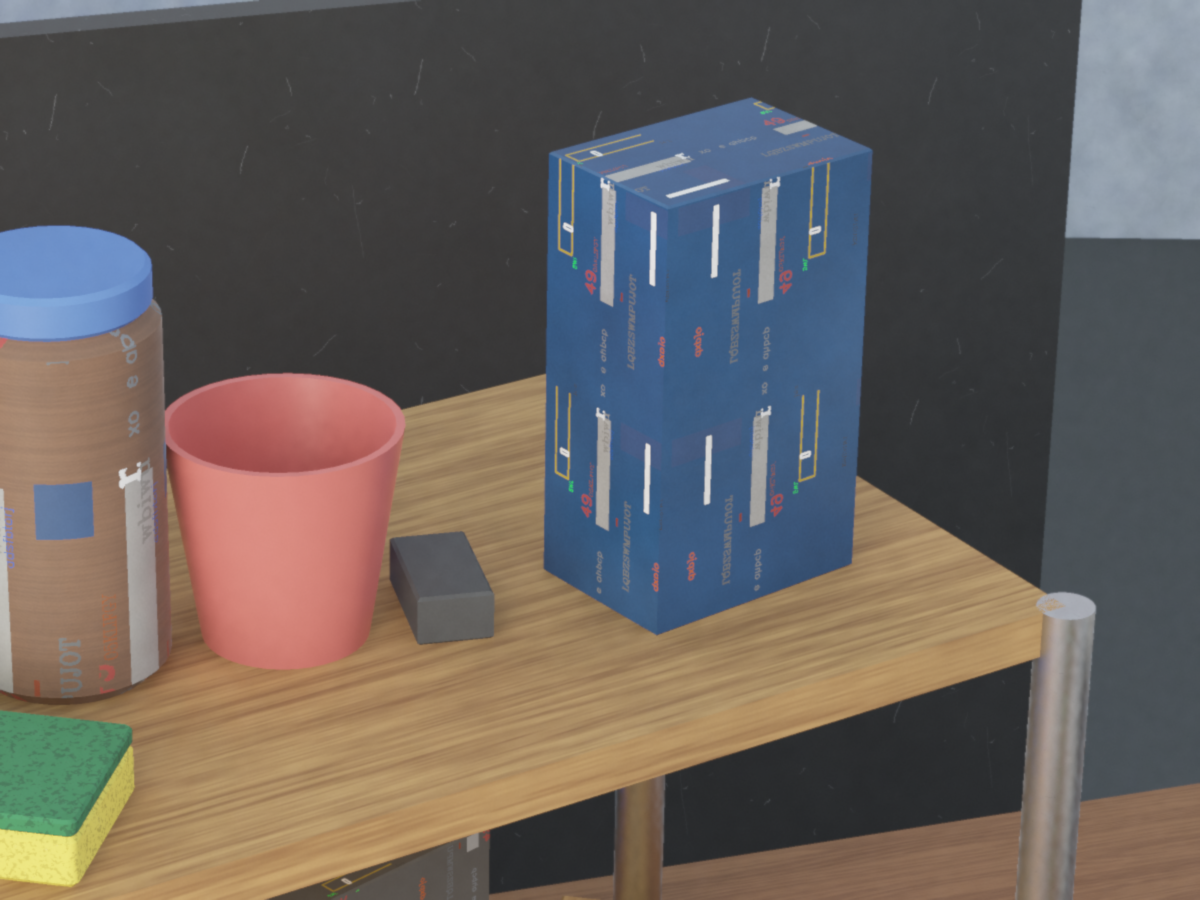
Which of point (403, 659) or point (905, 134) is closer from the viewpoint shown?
point (403, 659)

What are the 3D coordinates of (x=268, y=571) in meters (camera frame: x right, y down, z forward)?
(-0.111, 0.041, 1.357)

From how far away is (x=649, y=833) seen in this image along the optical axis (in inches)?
67.53

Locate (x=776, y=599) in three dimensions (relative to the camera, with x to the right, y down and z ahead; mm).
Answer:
(62, 53, 1433)

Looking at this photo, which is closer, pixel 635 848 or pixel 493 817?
pixel 493 817

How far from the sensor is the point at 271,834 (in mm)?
1281

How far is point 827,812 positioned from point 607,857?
4.89 inches

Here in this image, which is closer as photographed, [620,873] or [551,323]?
[551,323]

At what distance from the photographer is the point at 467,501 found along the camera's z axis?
1.50 meters

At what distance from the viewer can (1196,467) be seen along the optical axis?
3977 millimetres

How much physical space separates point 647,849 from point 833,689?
1.150 feet

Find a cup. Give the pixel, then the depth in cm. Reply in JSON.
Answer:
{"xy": [284, 531], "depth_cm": 134.8}

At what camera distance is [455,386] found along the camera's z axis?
2.00 meters

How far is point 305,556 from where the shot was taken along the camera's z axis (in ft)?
4.45

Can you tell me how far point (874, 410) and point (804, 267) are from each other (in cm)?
69.6

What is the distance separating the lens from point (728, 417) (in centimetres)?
139.1

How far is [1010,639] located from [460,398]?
0.27 metres

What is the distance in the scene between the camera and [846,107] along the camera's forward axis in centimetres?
200.3
